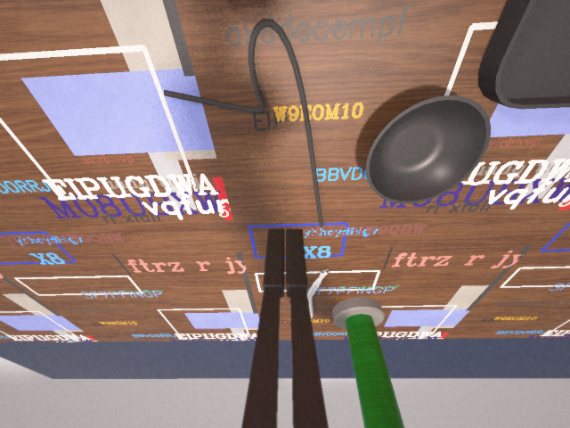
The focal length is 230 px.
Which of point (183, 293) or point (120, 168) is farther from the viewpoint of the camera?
point (183, 293)

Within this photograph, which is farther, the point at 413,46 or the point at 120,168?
the point at 120,168

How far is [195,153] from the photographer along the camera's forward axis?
226 millimetres

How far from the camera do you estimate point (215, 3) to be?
0.155 m

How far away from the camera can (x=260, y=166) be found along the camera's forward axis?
0.234 metres

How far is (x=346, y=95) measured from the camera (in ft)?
0.625

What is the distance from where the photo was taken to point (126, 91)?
0.624ft

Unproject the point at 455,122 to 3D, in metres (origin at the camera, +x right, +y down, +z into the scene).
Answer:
(0.145, -0.078, 0.193)

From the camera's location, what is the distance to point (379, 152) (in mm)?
215

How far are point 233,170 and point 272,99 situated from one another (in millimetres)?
81

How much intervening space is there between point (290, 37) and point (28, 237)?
1.358 ft

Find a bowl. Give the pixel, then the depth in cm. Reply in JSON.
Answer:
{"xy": [427, 149], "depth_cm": 21.6}

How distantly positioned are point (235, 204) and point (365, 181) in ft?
0.489

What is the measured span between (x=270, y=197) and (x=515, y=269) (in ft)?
1.265

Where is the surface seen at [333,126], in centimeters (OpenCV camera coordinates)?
(4.4, -8.0, 20.7)

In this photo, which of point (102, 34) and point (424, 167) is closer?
point (102, 34)

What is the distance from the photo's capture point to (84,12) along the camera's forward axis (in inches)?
6.24

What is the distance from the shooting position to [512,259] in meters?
0.325
